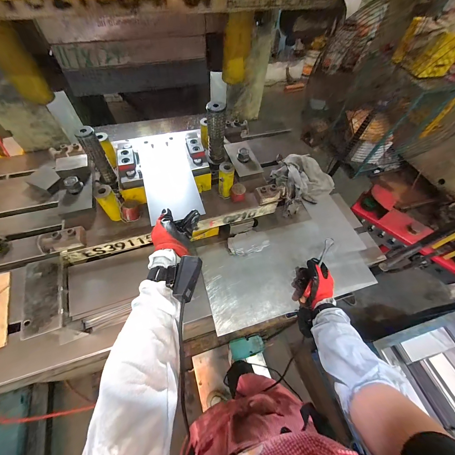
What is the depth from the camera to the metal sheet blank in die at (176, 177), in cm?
53.7
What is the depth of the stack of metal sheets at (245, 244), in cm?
67.0
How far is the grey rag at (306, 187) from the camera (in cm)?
80.5
